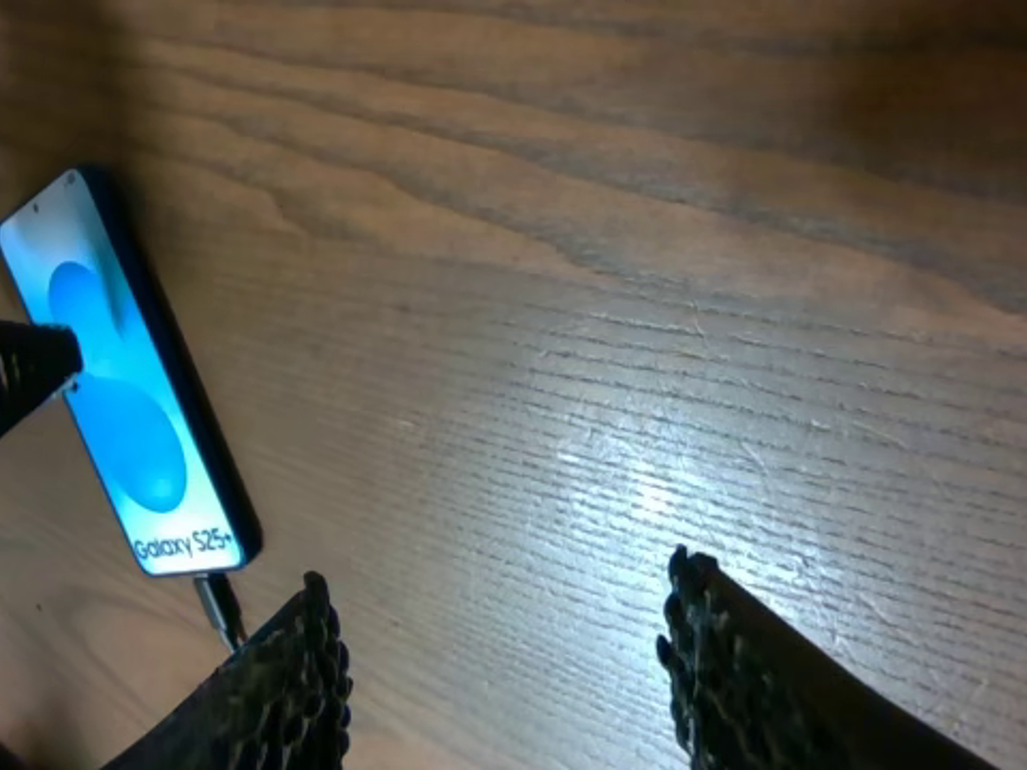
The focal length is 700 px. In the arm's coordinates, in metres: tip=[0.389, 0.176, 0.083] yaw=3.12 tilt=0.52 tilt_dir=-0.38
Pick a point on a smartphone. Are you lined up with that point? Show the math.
Smartphone: pixel (86, 281)
Going straight down, the gripper lands at: (660, 436)
Error right in the picture ~ -0.213 m
Error up in the picture ~ 0.028 m
Picture right, in the arm's axes = (cos(yaw), sin(yaw)) = (cos(3.12), sin(3.12)) = (-1.000, 0.022)
Picture up, in the arm's axes = (-sin(yaw), cos(yaw)) = (-0.022, -1.000)
Move = error right * picture right + error up * picture up = -0.213 * (-1.000, 0.022) + 0.028 * (-0.022, -1.000) = (0.212, -0.033) m
Target = tip + move = (0.389, 0.176) + (0.212, -0.033) = (0.601, 0.143) m
Distance to move = sqrt(0.212**2 + (-0.033)**2) = 0.215 m
Lined up (within 0.02 m)? 0.215 >= 0.02, so no
